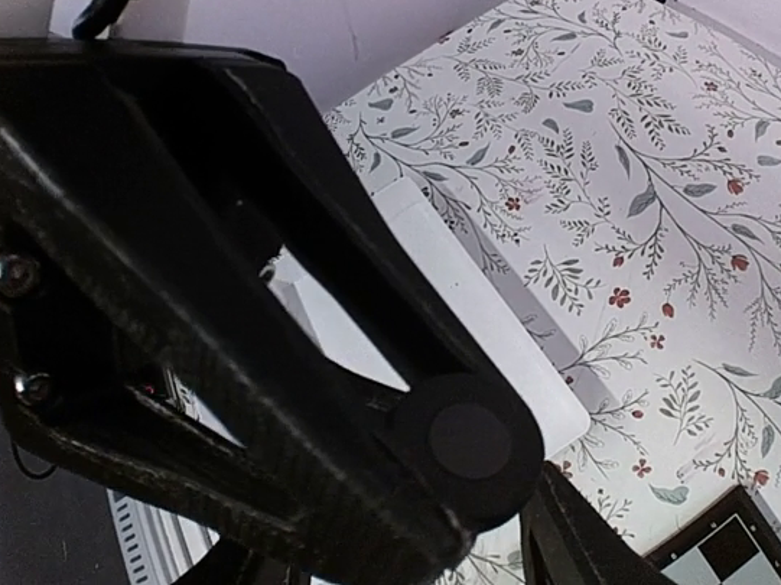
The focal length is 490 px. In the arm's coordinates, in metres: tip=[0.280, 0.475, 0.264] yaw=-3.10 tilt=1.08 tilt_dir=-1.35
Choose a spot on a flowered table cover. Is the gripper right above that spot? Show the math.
Flowered table cover: at (651, 188)
Where the gripper would land: (414, 488)
Offset right in the picture ≈ 0.139 m
Offset up in the picture ≈ 0.241 m
Picture right, in the arm's axes = (cos(yaw), sin(yaw)) = (cos(-3.10), sin(-3.10)) = (-0.999, -0.042)
Picture up, in the arm's axes = (-sin(yaw), cos(yaw)) = (0.042, -0.999)
Move = offset right · picture right + offset up · picture up = 0.139 · (-0.999, -0.042) + 0.241 · (0.042, -0.999) = (-0.129, -0.247) m
New position = tip + move = (0.280, 0.475) + (-0.129, -0.247) = (0.151, 0.228) m
Length of the move = √((-0.129)² + (-0.247)²) = 0.279 m
Lined up (within 0.02 m)? 0.279 ≥ 0.02, so no
